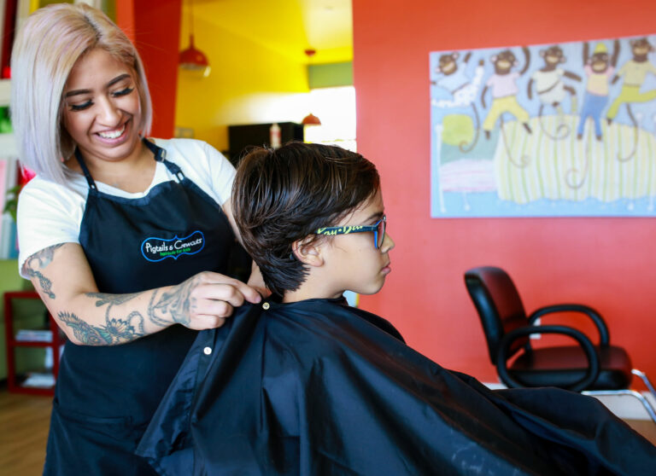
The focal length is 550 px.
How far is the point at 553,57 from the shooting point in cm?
288

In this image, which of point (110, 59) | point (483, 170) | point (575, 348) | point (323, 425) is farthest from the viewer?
point (483, 170)

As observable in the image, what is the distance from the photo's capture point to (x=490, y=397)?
113cm

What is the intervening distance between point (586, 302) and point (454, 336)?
0.73m

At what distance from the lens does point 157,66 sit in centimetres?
367

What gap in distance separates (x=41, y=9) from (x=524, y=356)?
223 cm

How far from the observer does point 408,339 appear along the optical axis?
3.28 metres

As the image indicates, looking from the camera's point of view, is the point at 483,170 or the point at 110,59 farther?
the point at 483,170

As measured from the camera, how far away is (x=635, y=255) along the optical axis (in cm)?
288

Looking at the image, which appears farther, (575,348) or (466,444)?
(575,348)

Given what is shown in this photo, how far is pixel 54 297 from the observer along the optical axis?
1127 millimetres

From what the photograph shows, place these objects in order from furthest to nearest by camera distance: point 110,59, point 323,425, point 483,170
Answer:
point 483,170 > point 110,59 > point 323,425

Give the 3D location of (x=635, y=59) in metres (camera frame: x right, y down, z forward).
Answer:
(1.55, -0.90, 2.78)

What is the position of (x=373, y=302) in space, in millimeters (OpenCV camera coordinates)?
(276, 389, 3326)

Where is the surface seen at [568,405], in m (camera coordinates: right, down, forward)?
(0.48, 0.34, 1.10)

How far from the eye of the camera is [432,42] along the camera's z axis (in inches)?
121

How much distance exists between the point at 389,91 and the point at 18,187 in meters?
2.54

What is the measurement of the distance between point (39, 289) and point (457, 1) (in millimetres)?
2660

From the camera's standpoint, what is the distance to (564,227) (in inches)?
117

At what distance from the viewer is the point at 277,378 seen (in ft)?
3.34

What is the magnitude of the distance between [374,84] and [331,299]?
2223 mm

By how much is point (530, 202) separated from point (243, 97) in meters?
4.90

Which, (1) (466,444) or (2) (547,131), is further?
(2) (547,131)
